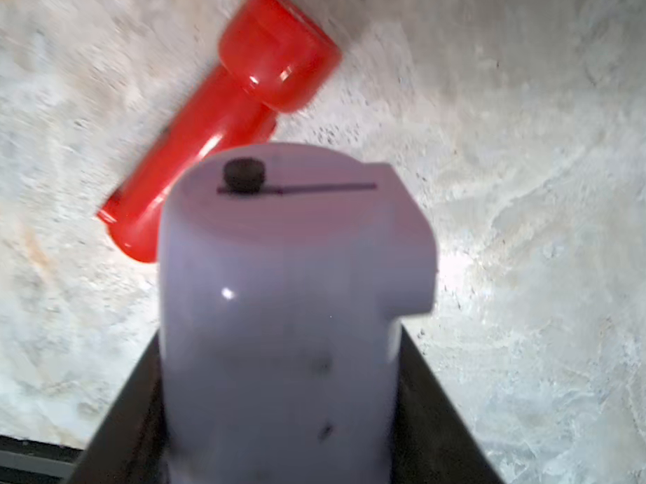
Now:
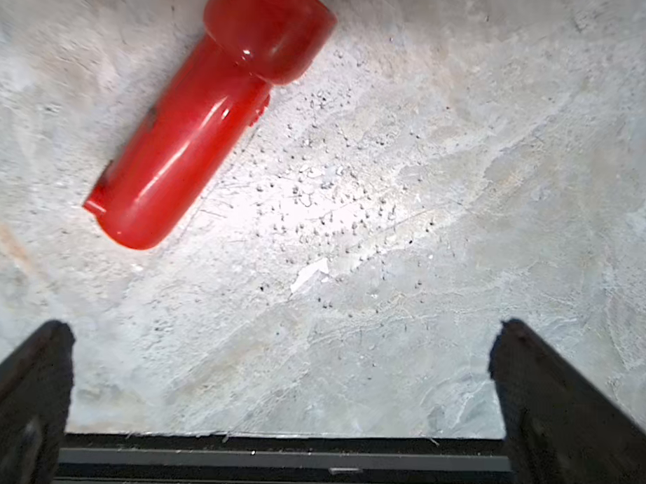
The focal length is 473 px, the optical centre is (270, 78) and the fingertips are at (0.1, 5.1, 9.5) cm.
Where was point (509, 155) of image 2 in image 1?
[519, 206]
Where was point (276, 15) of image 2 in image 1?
[282, 45]
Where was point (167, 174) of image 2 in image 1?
[172, 191]
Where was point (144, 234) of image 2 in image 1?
[148, 248]
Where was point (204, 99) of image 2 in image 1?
[211, 122]
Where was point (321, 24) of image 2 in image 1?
[325, 57]
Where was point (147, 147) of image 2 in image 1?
[157, 164]
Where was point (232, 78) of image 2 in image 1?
[237, 103]
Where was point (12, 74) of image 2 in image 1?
[50, 89]
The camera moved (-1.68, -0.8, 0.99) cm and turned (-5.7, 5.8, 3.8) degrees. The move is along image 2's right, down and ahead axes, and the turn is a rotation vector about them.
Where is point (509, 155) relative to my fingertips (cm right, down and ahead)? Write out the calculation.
Same point in image 1: (519, 206)
Lens distortion: small
With the camera's turn undone = (519, 206) rotated by (5.7, -5.8, -3.8) degrees = (462, 138)
Shift in x = 462 − 509 = -47 px
Pixels from centre = 462 − 270 = 192 px
Depth = (focal length × move right − pixels from centre × move ahead) ÷ shift = (473 × (-1.68) − 192 × 0.99) ÷ (-47) = (-794.64 − 190.08) ÷ (-47) = -984.72 ÷ (-47) = 21.0 cm
Right of the camera ≈ 10.6 cm
Down from the camera ≈ 3.2 cm
Offset = (right, down, depth) − fingertips = (10.6, 3.2, 21.0) − (0.1, 5.1, 9.5) = (10.5, -1.9, 11.5) cm
Would the fingertips close on that exact spot? no
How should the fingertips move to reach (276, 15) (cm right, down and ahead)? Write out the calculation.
Same point in image 1: (282, 45)
Lens distortion: small
With the camera's turn undone = (282, 45) rotated by (5.7, -5.8, -3.8) degrees = (230, -2)
Shift in x = 230 − 276 = -46 px
Pixels from centre = 230 − 270 = -40 px
Depth = (focal length × move right − pixels from centre × move ahead) ÷ shift = (473 × (-1.68) − (-40) × 0.99) ÷ (-46) = (-794.64 − (-39.6)) ÷ (-46) = -755.04 ÷ (-46) = 16.4 cm
Right of the camera = (x − centre x) × depth ÷ focal length = (276 − 270) × 16.4 ÷ 473 = 0.2 cm
Down from the camera = (y − centre y) × depth ÷ focal length = (15 − 78) × 16.4 ÷ 473 = -2.2 cm
Offset = (right, down, depth) − fingertips = (0.2, -2.2, 16.4) − (0.1, 5.1, 9.5) = (0.1, -7.3, 6.9) cm
Would the fingertips close on that exact spot? no
